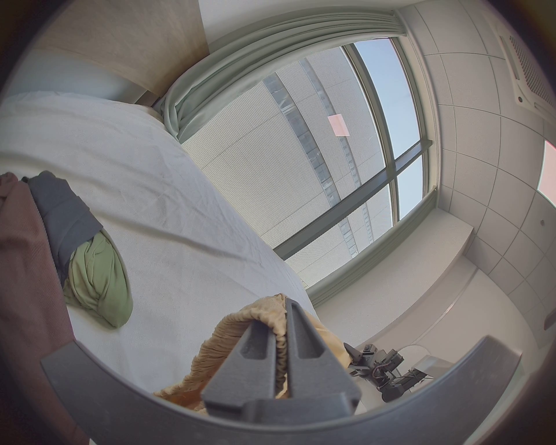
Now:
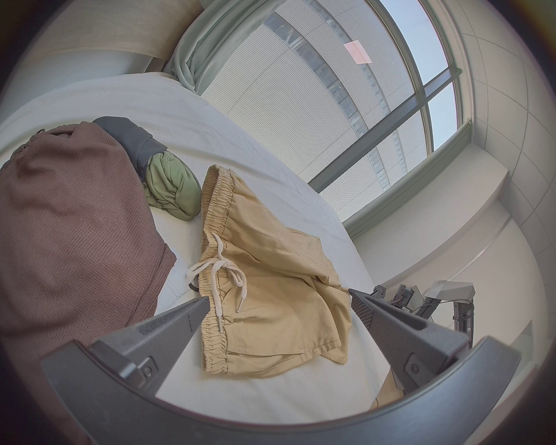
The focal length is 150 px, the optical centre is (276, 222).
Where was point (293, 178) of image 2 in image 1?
[259, 247]
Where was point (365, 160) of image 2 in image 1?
[334, 230]
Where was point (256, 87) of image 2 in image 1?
[237, 147]
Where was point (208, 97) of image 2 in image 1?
[188, 146]
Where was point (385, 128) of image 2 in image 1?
[355, 201]
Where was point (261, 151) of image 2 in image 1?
[229, 216]
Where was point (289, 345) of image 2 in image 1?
out of view
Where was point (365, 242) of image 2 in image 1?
[330, 308]
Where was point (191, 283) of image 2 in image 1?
out of view
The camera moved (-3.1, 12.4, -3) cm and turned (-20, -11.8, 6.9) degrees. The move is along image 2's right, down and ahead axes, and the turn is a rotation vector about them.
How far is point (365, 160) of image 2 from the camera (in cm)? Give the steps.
In image 1: (334, 230)
Lens distortion: too large to triangulate
Depth by eye ≈ 134.9 cm
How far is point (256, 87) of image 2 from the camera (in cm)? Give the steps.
In image 1: (237, 147)
Lens distortion: too large to triangulate
Depth by eye ≈ 83.0 cm
